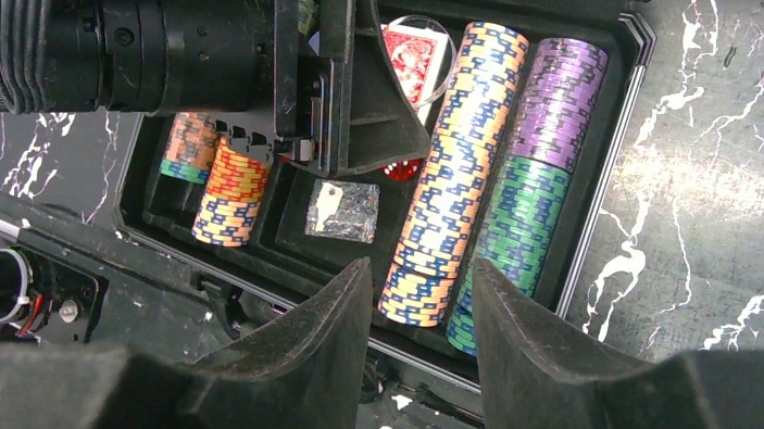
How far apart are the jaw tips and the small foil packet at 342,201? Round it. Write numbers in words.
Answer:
Nineteen centimetres
